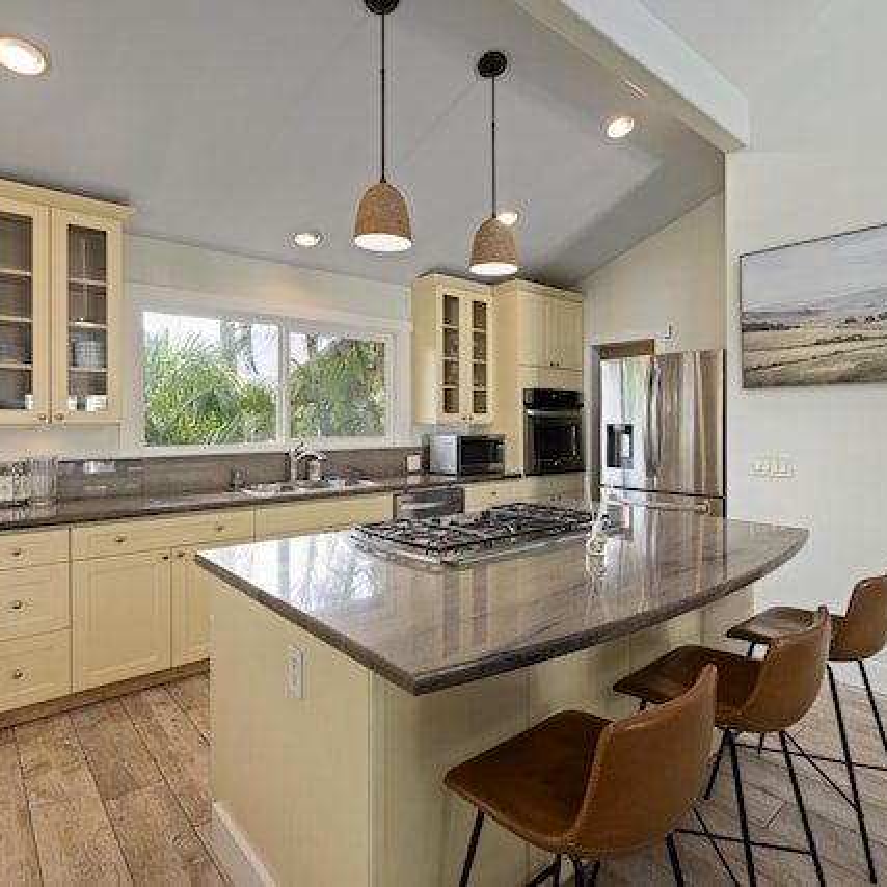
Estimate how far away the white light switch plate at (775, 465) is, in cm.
324.7
